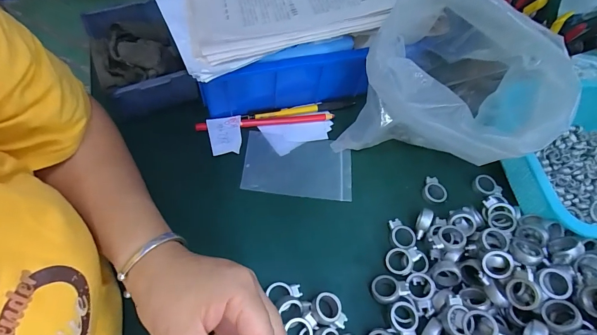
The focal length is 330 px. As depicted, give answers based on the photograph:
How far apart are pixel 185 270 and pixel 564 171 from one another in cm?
43.5

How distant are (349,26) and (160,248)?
264mm

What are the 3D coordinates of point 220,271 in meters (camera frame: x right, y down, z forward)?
(-0.051, 0.068, 0.212)

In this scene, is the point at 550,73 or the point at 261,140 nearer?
the point at 550,73

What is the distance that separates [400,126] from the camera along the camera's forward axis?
0.40 m

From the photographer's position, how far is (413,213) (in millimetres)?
364

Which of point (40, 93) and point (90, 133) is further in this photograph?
point (90, 133)

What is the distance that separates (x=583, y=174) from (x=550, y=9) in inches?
7.85

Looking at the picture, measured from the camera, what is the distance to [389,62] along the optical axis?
261mm

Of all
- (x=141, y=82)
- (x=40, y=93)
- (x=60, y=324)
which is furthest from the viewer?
(x=141, y=82)

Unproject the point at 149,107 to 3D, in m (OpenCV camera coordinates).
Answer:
(-0.181, -0.073, 0.396)

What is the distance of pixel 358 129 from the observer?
38.4 centimetres

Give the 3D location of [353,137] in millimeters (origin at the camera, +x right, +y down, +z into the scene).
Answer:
(65, -36, 383)

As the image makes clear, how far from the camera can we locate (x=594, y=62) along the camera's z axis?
1.605 feet

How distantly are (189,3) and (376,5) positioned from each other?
0.21 m

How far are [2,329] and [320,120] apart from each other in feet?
1.10

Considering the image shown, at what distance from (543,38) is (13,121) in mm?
376

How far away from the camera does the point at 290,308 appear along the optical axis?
29.5 cm

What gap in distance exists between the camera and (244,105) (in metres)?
0.40

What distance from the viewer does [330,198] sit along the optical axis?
14.34 inches

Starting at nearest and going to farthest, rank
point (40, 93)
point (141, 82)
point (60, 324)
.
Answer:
point (60, 324), point (40, 93), point (141, 82)

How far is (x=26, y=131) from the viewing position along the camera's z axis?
0.21 metres

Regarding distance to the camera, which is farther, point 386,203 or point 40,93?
point 386,203
